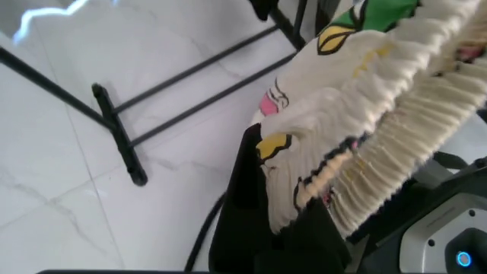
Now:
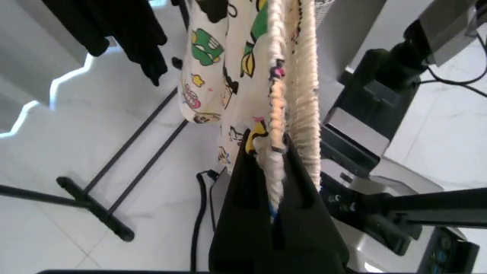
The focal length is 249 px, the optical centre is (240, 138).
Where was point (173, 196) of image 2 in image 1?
[205, 157]
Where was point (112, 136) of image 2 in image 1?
[166, 63]
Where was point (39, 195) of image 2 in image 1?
[58, 91]
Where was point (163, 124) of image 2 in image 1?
[226, 71]
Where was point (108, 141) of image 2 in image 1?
[159, 67]
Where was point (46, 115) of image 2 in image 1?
[109, 14]
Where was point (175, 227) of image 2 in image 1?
[194, 194]
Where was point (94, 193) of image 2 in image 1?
[124, 117]
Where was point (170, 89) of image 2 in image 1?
[249, 34]
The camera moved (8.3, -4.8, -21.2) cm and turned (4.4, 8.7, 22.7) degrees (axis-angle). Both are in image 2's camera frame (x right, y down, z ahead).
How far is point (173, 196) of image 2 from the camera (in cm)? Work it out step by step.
Match in image 1: (205, 157)
Lens distortion: small
Without the rotation = (205, 157) rotated by (-4.4, -8.7, -22.7) degrees = (180, 197)
Parallax in x = 180 - 173 = 7 px, too small to triangulate
Depth by eye ≈ 96.4 cm
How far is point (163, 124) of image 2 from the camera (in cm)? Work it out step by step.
Match in image 1: (226, 71)
Lens distortion: small
Without the rotation = (226, 71) rotated by (-4.4, -8.7, -22.7) degrees = (167, 107)
Parallax in y = 107 - 124 = -17 px
Pixels from centre = 107 - 138 = -31 px
Depth = (focal length × move down - pixels from centre × move ahead) / parallax = (249 × (-4.8) - (-31) × (-21.2)) / (-17) = (-1195.2 - 657.2) / (-17) = -1852.4 / (-17) = 109.0 cm
